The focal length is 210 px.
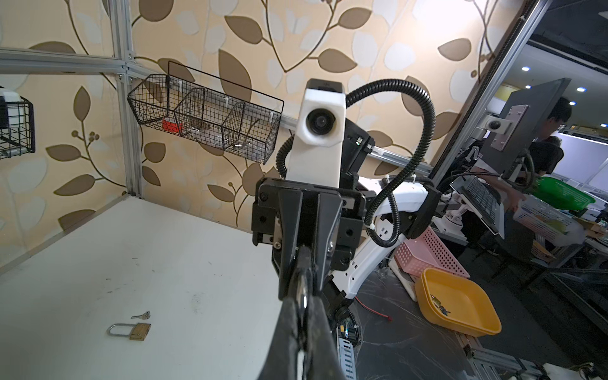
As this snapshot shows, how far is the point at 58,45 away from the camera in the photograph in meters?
0.488

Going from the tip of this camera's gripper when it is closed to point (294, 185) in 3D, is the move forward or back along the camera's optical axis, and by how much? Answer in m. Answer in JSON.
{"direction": "forward", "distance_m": 0.090}

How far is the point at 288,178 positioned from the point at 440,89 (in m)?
0.637

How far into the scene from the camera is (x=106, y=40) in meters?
0.589

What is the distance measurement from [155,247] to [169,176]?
0.286 m

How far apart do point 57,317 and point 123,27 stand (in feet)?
2.285

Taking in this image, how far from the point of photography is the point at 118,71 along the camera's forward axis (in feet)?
2.031

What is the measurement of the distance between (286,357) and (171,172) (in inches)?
35.65

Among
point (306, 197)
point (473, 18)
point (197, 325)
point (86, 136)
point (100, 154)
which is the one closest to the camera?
point (306, 197)

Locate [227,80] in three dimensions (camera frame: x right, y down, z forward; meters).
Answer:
(-0.230, -0.313, 0.645)

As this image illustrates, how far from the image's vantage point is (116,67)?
610 mm

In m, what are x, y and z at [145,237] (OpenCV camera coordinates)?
(-0.488, 0.137, 0.653)

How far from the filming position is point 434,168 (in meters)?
0.679

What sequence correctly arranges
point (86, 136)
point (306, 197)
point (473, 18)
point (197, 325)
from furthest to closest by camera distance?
point (86, 136) > point (473, 18) > point (197, 325) > point (306, 197)

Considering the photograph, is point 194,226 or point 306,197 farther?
point 194,226

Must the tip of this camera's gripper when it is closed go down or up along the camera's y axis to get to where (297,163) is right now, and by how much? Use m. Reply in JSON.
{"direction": "up", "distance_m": 0.073}

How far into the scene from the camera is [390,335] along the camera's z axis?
61.5cm

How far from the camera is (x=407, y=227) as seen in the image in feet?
1.543

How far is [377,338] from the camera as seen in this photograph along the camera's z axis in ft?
1.966

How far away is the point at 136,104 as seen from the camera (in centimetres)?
55.5

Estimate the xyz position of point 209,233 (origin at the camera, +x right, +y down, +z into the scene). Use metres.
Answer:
(-0.328, 0.143, 0.741)

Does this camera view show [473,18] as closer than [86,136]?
Yes

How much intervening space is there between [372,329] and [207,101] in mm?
812

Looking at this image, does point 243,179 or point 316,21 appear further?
point 243,179

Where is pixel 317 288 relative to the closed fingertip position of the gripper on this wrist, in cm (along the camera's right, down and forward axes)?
(0.9, 0.1, 2.4)

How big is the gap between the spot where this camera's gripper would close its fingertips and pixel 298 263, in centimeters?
3.2

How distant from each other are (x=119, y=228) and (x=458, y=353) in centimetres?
108.8
